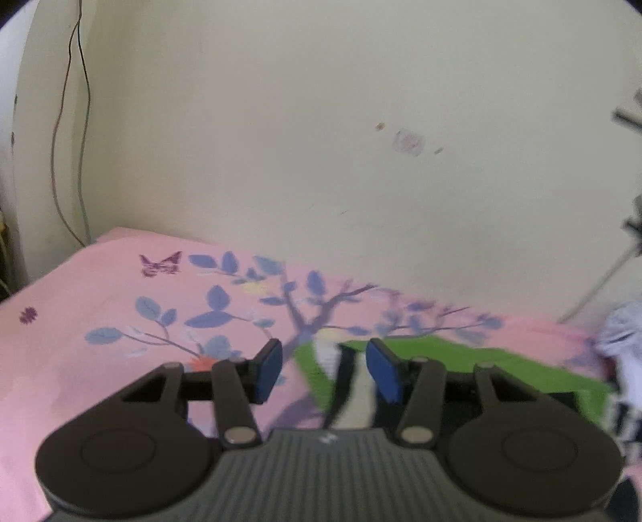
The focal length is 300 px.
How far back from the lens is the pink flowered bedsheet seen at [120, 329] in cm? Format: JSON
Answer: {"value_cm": 23.9}
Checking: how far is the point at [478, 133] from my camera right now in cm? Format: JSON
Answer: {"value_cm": 32.4}
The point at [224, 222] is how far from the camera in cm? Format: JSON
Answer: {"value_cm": 42.4}
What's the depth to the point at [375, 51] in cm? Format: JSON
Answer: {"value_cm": 30.1}
